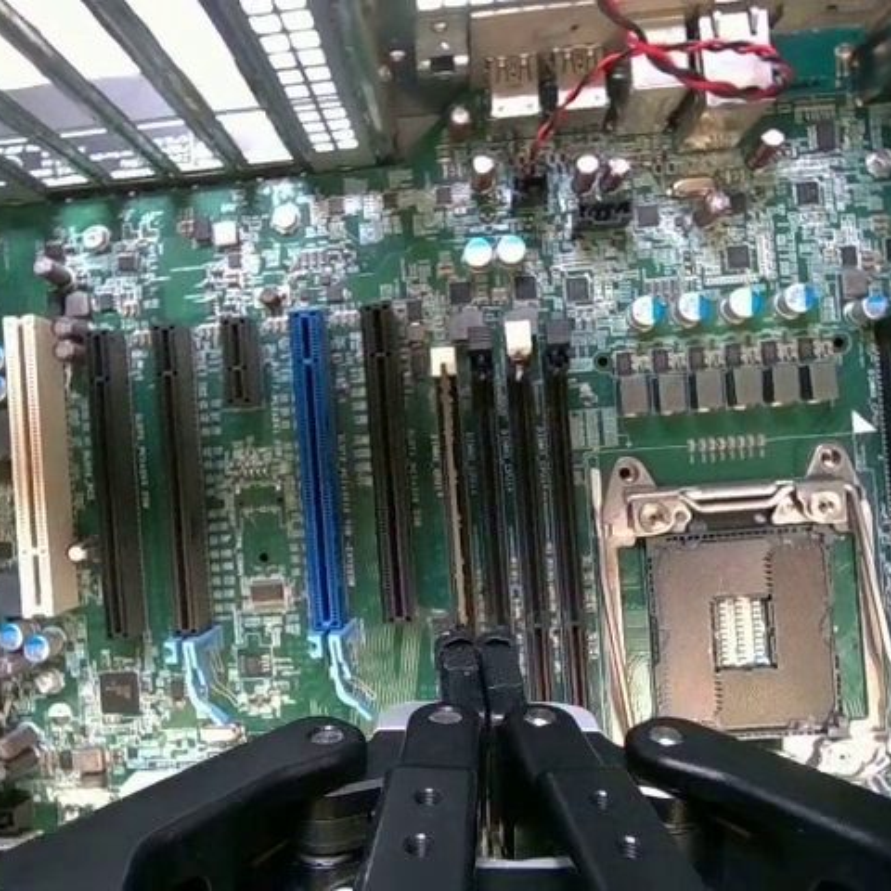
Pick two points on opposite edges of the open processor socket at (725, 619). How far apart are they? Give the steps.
Physical size ≈ 7.8 cm
Edge pixels: (605, 627), (882, 610)
Size in the image = √((882 - 605)² + (627 - 610)²) = 278 px
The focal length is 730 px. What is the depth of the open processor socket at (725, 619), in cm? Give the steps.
Depth = focal length · physical size / size in the image = 730 · 7.8 / 278 = 20.5 cm
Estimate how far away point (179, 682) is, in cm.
21.6
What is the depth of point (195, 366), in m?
0.218
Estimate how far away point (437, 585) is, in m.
0.211
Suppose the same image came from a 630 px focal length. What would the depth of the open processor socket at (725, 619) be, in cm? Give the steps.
Depth = focal length · physical size / size in the image = 630 · 7.8 / 278 = 17.7 cm
